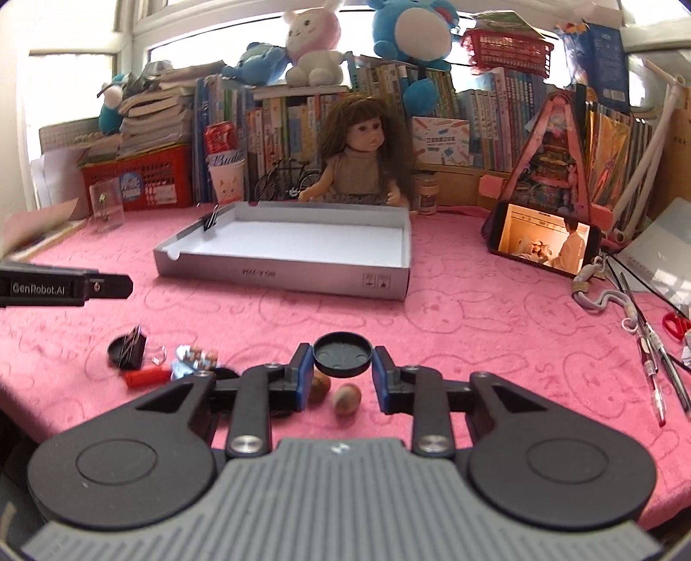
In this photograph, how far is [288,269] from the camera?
1.050 feet

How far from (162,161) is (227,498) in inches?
30.56

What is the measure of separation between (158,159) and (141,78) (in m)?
0.289

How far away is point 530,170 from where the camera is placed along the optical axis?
1.284ft

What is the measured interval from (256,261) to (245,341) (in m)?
0.095

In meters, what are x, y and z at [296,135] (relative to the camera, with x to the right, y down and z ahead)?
(-0.100, -0.308, 0.657)

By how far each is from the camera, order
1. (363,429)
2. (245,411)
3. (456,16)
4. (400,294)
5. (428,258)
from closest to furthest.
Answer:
(245,411) → (363,429) → (400,294) → (428,258) → (456,16)

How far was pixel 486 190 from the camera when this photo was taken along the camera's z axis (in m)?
0.478

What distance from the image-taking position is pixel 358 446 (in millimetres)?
56

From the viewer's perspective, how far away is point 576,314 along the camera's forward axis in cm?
27.8

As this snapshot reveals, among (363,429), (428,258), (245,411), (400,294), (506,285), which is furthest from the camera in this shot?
(428,258)

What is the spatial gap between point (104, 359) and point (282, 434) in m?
0.178

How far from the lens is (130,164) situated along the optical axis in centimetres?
64.1

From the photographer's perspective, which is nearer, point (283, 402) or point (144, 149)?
point (283, 402)

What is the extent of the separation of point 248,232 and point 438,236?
29.7 centimetres

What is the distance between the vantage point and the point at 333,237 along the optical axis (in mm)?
473

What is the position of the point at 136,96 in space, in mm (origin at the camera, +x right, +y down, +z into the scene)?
(-495, -431, 569)

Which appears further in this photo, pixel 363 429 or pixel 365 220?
pixel 365 220

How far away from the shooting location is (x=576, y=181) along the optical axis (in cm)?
35.8

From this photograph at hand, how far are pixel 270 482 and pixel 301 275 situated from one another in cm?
27.9

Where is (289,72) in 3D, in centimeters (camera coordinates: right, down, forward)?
(-11.8, -45.7, 61.6)

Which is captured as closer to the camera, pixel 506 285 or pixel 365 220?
pixel 506 285

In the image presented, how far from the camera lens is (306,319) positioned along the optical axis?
28.8cm
